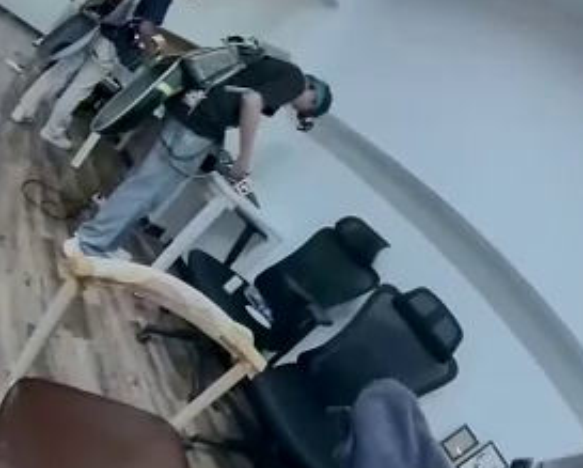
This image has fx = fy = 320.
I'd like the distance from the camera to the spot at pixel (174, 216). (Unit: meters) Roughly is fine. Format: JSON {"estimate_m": 2.4}
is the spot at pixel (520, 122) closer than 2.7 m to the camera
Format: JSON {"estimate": true}
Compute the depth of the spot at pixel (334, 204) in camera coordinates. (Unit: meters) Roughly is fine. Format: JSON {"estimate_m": 1.9}
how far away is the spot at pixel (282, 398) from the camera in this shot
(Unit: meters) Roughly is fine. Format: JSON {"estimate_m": 1.0}
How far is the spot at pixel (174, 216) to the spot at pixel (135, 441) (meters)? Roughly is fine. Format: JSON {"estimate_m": 2.1}
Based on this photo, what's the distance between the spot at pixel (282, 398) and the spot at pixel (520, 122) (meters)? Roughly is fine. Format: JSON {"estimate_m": 1.7}
